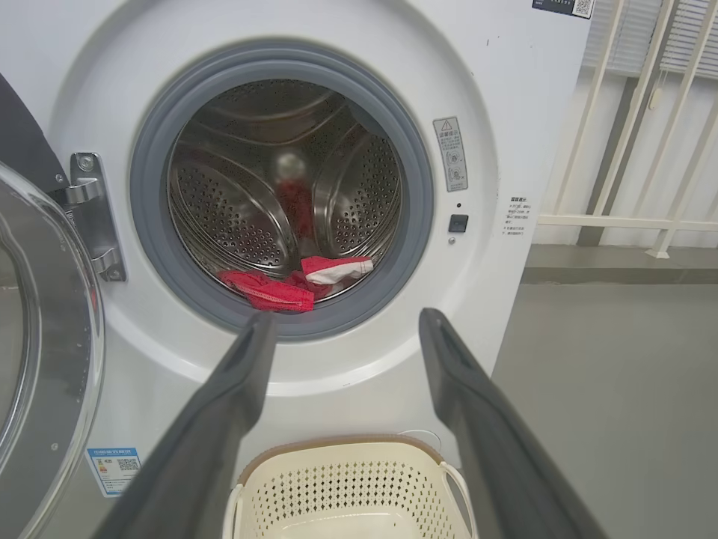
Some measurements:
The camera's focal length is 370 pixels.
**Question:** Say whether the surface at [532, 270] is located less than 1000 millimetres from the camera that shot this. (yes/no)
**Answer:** No.

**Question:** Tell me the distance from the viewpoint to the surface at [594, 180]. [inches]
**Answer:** 61

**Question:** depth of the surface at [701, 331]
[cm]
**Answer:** 121

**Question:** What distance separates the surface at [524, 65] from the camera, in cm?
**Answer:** 38

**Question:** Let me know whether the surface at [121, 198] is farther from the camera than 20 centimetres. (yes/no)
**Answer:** Yes.

